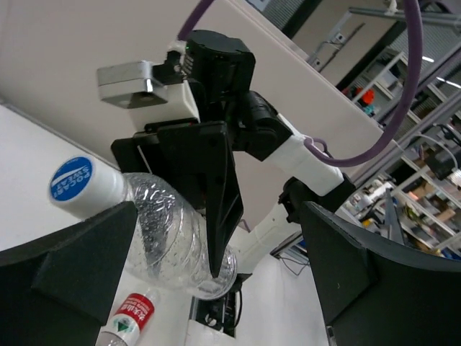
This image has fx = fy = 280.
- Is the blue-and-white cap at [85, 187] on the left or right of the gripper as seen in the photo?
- left
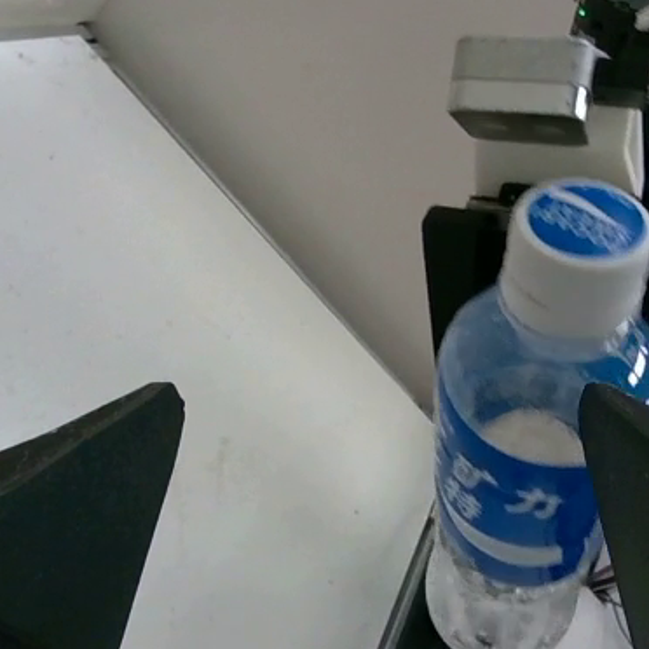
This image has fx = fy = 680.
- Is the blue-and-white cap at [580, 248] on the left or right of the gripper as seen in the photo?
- right
